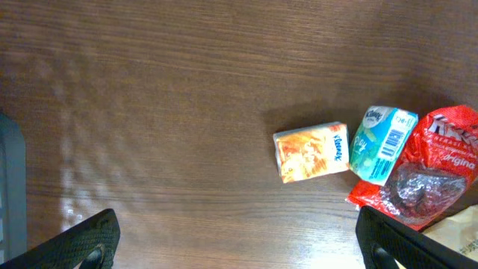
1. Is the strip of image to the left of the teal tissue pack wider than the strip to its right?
yes
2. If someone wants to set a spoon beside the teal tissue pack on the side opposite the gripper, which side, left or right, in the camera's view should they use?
right
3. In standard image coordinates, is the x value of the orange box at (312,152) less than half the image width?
no
